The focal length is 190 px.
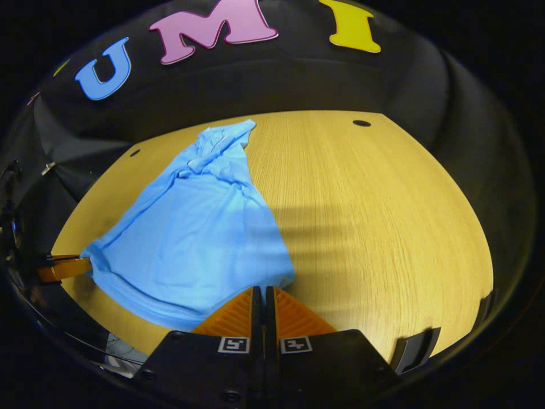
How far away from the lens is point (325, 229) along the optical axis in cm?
20.8

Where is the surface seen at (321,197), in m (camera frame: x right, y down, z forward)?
(0.068, -0.011, 0.246)

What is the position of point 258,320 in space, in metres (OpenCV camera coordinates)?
(-0.007, 0.073, 0.082)

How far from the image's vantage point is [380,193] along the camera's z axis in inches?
9.29

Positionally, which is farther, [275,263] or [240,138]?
[240,138]

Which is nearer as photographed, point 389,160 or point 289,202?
point 289,202

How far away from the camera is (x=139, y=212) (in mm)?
264

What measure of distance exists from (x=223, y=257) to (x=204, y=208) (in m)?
0.095

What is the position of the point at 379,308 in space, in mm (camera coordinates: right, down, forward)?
(110, 116, 130)

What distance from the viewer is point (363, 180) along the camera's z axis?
261 mm

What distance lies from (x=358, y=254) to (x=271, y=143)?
0.311 metres

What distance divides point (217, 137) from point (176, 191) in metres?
0.210

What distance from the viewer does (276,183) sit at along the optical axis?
279mm

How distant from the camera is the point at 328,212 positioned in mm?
226

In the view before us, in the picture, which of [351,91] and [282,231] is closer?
[282,231]

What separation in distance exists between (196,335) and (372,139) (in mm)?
469

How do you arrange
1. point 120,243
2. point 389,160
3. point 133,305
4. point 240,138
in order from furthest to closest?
point 240,138 > point 389,160 > point 120,243 > point 133,305

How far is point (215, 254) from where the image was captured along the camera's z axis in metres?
0.199

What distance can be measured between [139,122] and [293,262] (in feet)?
2.600

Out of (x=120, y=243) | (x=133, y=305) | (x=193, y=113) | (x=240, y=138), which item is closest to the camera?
(x=133, y=305)

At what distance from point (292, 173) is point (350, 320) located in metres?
0.249

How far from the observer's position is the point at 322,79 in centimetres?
42.0

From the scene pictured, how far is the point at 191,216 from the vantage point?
0.246 metres
